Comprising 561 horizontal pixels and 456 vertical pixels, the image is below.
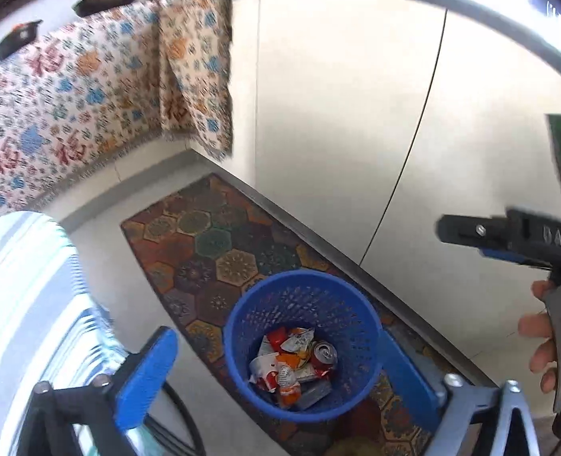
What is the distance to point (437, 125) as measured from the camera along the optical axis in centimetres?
32.3

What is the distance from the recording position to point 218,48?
54.8cm

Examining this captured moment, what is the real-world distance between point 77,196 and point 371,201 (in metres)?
1.04

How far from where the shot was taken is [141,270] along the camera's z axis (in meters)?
0.70

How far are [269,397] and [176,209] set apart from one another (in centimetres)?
75.7

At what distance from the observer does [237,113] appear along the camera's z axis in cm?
68.7

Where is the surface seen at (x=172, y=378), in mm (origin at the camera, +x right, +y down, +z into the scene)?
(-276, 374, 488)

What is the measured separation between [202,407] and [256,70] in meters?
0.86

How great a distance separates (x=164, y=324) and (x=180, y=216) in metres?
0.43

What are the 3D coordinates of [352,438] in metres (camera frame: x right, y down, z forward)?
(0.150, 0.418, 0.340)

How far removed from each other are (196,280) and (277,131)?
48.8 cm

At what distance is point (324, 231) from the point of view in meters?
0.68

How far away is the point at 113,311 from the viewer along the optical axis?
588mm

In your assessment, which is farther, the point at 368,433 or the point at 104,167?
the point at 104,167

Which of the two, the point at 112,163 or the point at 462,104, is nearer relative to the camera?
the point at 462,104

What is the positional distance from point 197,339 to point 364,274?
501 mm

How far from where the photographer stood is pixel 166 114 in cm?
77.7

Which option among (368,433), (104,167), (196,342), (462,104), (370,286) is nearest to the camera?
(462,104)

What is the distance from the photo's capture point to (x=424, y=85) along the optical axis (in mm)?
303

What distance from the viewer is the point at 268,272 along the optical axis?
0.73m

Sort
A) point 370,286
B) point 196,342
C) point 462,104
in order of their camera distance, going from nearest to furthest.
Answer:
point 462,104 < point 196,342 < point 370,286

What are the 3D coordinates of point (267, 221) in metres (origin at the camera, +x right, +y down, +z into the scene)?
(-0.048, -0.026, 0.885)

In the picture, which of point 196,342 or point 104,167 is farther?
point 104,167
